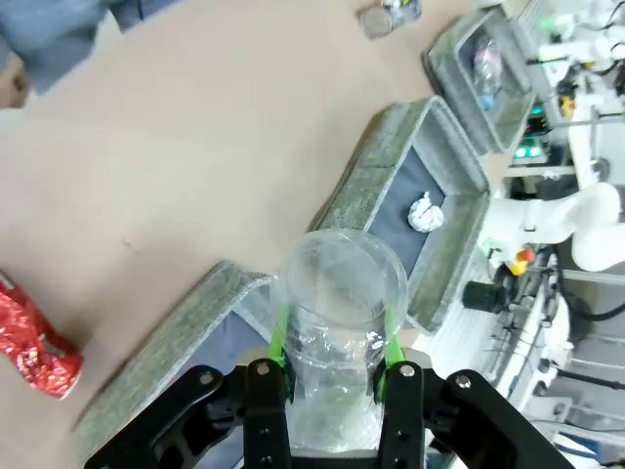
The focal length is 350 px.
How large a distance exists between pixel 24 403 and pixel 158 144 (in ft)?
1.01

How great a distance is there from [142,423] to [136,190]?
307mm

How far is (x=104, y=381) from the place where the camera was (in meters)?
0.30

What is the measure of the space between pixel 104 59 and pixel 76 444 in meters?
0.41

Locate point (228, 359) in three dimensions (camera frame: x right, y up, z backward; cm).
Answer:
(-9.5, -13.6, -39.2)

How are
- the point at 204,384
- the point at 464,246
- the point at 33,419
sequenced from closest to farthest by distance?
the point at 204,384
the point at 33,419
the point at 464,246

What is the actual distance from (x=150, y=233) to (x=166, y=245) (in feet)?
0.07

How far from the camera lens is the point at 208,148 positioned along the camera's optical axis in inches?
15.61

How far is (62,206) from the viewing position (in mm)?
285

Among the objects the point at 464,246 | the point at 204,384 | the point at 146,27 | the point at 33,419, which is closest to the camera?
the point at 204,384

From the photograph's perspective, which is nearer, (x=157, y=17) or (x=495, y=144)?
(x=157, y=17)

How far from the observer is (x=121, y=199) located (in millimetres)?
327

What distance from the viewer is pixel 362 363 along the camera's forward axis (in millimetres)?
120

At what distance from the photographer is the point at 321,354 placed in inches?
4.69

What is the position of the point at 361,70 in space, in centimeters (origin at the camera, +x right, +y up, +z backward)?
(8.8, 28.5, -54.0)

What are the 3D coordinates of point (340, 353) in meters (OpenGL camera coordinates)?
(0.011, -0.039, -0.119)

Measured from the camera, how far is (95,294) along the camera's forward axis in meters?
0.30

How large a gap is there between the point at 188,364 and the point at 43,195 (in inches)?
9.24

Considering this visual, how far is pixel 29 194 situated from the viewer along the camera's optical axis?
26.2 centimetres

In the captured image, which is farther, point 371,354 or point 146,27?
point 146,27

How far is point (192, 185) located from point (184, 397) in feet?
1.06

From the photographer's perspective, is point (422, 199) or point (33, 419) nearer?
point (33, 419)

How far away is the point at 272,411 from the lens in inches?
3.59
